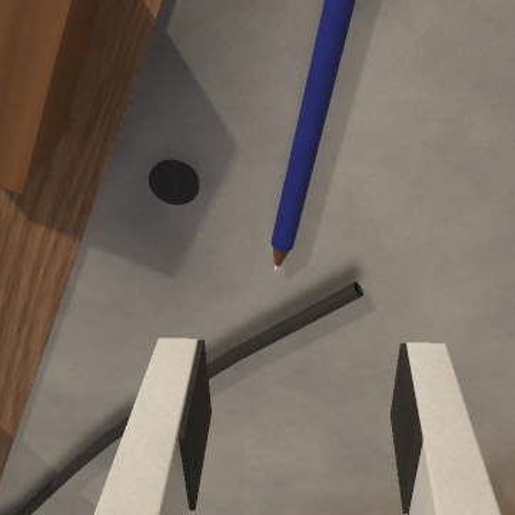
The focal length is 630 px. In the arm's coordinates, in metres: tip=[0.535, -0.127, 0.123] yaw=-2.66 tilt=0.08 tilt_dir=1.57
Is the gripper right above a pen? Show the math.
Pen: at (311, 122)
Where the gripper would land: (319, 112)
Gap right in the picture: about -0.002 m
Gap up in the picture: about -0.004 m
Picture right, in the arm's axes = (cos(yaw), sin(yaw)) = (cos(-2.66), sin(-2.66)) = (-0.886, -0.463)
Picture up, in the arm's axes = (-sin(yaw), cos(yaw)) = (0.463, -0.886)
Move = gap right * picture right + gap up * picture up = -0.002 * (-0.886, -0.463) + (-0.004) * (0.463, -0.886) = (0.000, 0.004) m
Goal = tip + move = (0.535, -0.127) + (0.000, 0.004) = (0.535, -0.123) m
Length of the move = sqrt(0.000^2 + 0.004^2) = 0.004 m
Lined up (within 0.02 m)? 0.004 < 0.02, so yes
